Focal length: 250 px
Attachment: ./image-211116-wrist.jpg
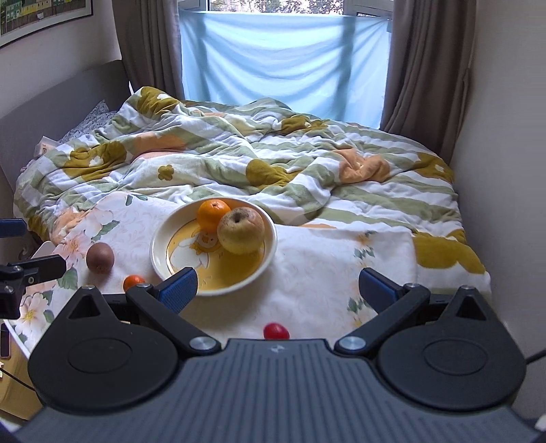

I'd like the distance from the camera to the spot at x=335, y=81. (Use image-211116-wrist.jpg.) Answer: 1330 millimetres
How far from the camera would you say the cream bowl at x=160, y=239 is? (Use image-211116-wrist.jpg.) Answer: 384 millimetres
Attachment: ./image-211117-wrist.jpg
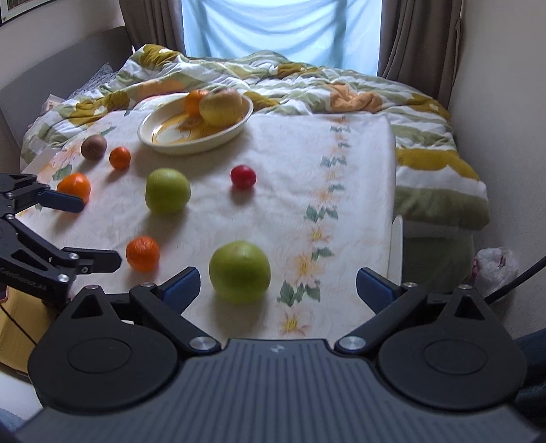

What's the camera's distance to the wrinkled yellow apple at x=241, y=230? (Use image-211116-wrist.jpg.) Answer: 349 millimetres
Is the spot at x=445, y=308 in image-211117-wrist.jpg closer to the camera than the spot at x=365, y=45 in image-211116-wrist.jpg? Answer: yes
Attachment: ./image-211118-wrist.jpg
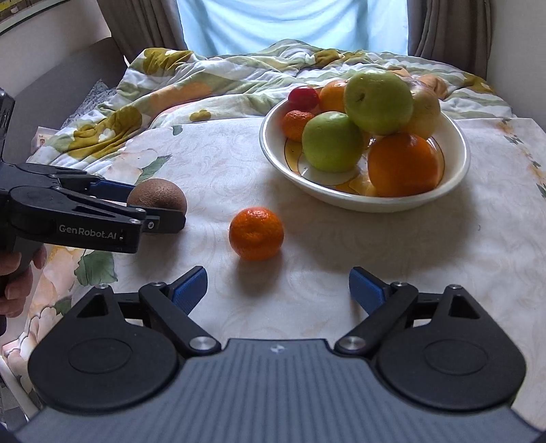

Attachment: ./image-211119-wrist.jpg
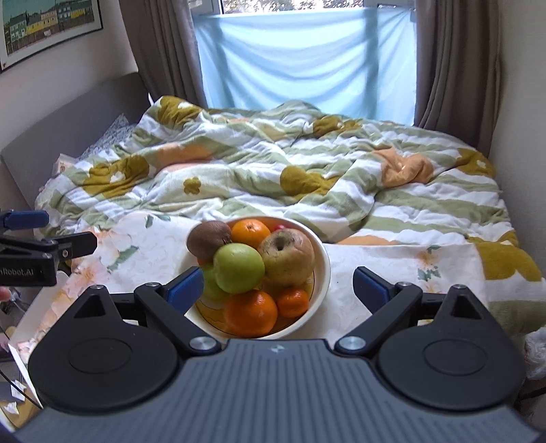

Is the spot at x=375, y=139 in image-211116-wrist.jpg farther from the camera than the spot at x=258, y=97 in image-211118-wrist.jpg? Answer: yes
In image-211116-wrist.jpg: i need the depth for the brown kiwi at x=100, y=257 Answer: 333 millimetres
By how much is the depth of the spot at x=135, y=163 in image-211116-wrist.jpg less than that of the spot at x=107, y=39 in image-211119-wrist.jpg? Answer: 198 millimetres
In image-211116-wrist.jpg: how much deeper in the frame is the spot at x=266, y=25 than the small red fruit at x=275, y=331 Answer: 920 millimetres
